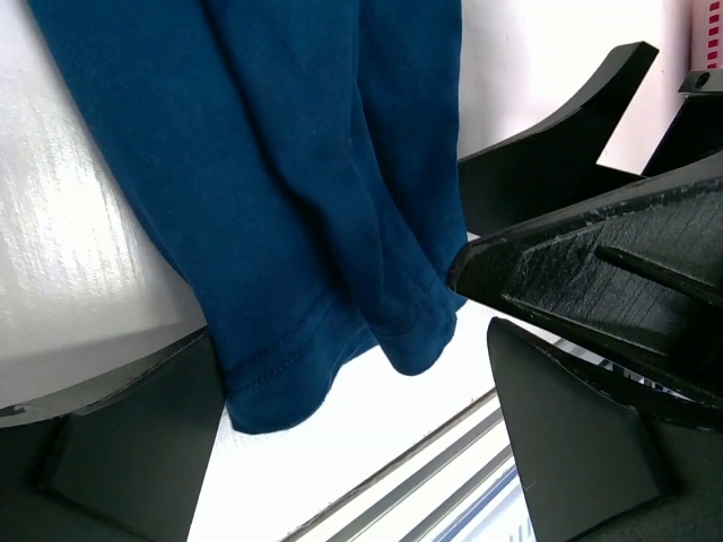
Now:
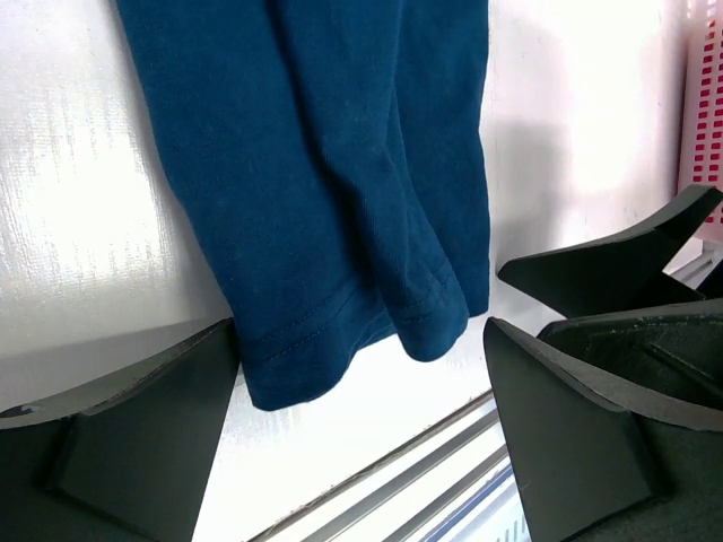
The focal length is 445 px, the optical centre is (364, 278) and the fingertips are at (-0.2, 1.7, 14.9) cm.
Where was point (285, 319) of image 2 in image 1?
[255, 350]
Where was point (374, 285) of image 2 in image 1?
[352, 299]
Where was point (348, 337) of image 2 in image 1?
[328, 356]
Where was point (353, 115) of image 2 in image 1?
[309, 129]
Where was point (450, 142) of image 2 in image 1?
[424, 141]
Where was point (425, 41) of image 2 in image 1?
[387, 31]
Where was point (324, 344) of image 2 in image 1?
[300, 371]
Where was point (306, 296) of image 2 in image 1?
[276, 324]
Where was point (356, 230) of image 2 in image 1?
[327, 247]
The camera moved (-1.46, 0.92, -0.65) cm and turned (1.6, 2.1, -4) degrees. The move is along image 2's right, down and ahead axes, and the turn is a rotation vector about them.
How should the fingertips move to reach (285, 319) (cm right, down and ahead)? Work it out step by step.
In image 1: (255, 350)
Lens distortion: small
Without the rotation = (255, 350) rotated by (-1.6, -2.1, 4) degrees = (232, 355)
Disparity in x = 232 − 285 = -53 px
Pixels from centre = 232 − 364 = -132 px
Depth = (focal length × move right − pixels from centre × move ahead) ÷ disparity = (445 × (-1.46) − (-132) × (-0.65)) ÷ (-53) = (-649.7 − 85.8) ÷ (-53) = -735.5 ÷ (-53) = 13.9 cm
Right of the camera = (x − centre x) × depth ÷ focal length = (285 − 364) × 13.9 ÷ 445 = -2.5 cm
Down from the camera = (y − centre y) × depth ÷ focal length = (319 − 278) × 13.9 ÷ 445 = 1.3 cm
From the fingertips = (right, down, depth) − fingertips = (-2.5, 1.3, 13.9) − (-0.2, 1.7, 14.9) = (-2.3, -0.4, -1.0) cm
Between the fingers? maybe
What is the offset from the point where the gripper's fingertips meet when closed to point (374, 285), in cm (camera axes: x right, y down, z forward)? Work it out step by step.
In image 1: (352, 299)
Lens distortion: small
Without the rotation = (352, 299) rotated by (-1.6, -2.1, 4) degrees = (334, 310)
Disparity in x = 334 − 374 = -40 px
Pixels from centre = 334 − 364 = -30 px
Depth = (focal length × move right − pixels from centre × move ahead) ÷ disparity = (445 × (-1.46) − (-30) × (-0.65)) ÷ (-40) = (-649.7 − 19.5) ÷ (-40) = -669.2 ÷ (-40) = 16.7 cm
Right of the camera = (x − centre x) × depth ÷ focal length = (374 − 364) × 16.7 ÷ 445 = 0.4 cm
Down from the camera = (y − centre y) × depth ÷ focal length = (285 − 278) × 16.7 ÷ 445 = 0.3 cm
From the fingertips = (right, down, depth) − fingertips = (0.4, 0.3, 16.7) − (-0.2, 1.7, 14.9) = (0.6, -1.4, 1.8) cm
Between the fingers? no
